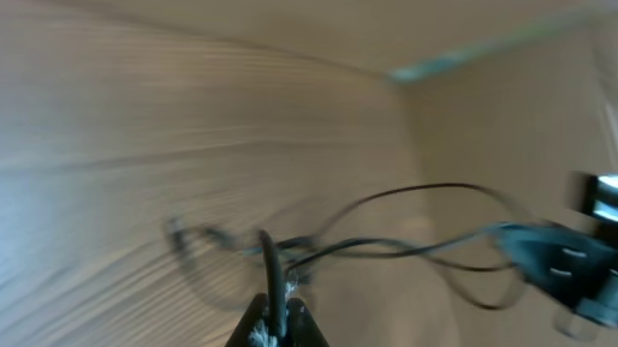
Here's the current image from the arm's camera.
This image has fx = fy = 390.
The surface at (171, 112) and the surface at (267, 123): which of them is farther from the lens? The surface at (267, 123).
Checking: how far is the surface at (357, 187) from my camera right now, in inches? About 30.9 inches.
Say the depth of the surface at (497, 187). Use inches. About 40.9 inches.
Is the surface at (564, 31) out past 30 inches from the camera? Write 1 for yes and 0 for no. 1
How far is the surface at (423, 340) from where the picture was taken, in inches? About 35.2 inches.
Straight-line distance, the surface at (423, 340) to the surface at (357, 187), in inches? About 15.7 inches.
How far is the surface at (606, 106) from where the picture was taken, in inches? About 35.4 inches.
